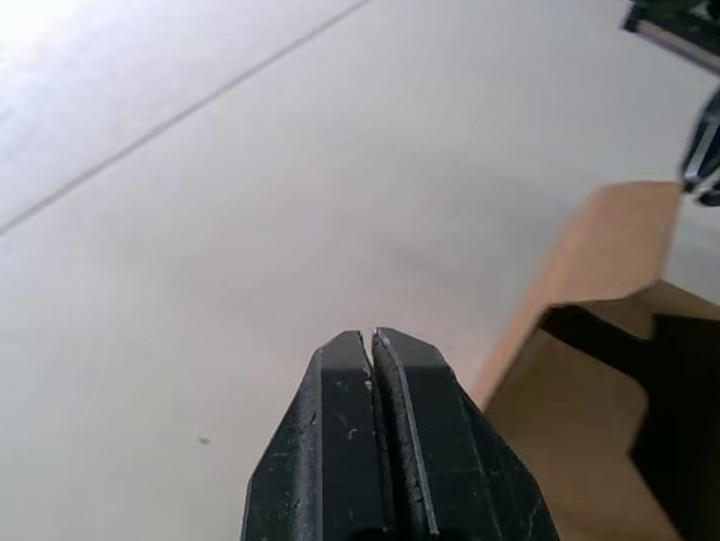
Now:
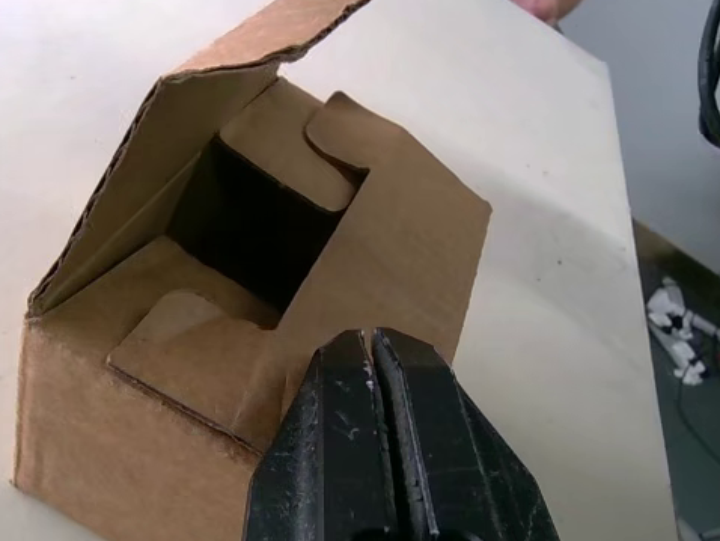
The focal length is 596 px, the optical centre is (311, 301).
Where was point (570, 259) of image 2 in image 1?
out of view
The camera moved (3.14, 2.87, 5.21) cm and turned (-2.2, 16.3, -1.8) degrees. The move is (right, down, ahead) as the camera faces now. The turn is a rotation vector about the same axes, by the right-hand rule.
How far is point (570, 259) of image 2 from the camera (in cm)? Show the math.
Same point in image 1: out of view, so can't triangulate
Depth ≈ 29.6 cm
